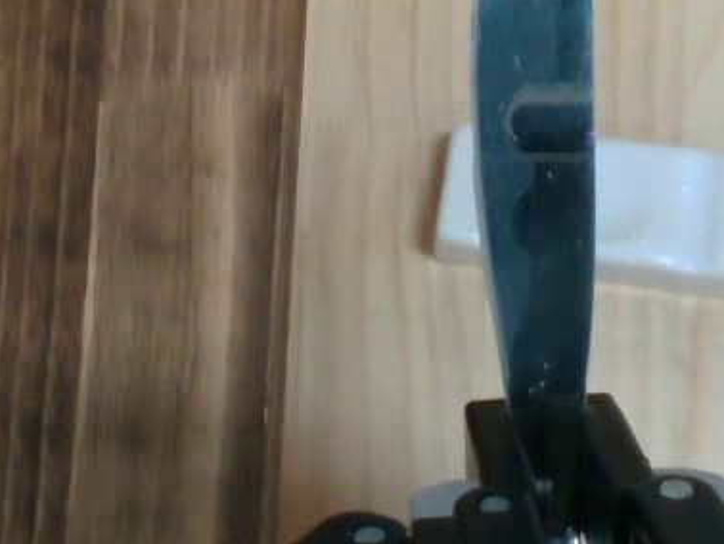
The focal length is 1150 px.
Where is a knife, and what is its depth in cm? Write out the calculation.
Position in the image: (537, 159)
Edges: (475, 140), (594, 140)
Span in the image = 594 - 475 = 119 px
True span: about 1.7 cm
Depth = focal length * true span / span in the image = 1150 * 1.7 / 119 = 16.4 cm
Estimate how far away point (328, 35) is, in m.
0.410
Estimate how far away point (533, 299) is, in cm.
18.1
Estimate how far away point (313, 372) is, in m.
0.396
